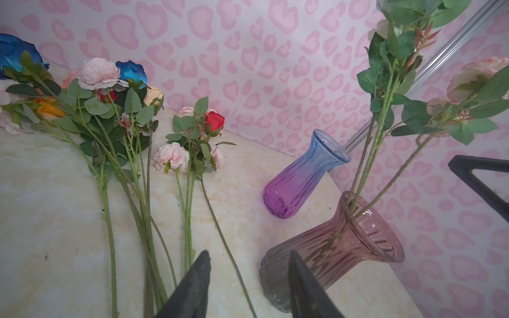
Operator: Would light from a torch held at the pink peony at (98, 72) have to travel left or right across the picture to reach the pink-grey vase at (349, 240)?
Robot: right
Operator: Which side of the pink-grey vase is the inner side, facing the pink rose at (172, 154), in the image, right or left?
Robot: left
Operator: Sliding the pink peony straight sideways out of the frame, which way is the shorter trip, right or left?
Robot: left
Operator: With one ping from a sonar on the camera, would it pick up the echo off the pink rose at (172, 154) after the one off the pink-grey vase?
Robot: yes
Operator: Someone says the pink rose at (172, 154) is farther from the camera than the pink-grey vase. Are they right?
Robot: yes
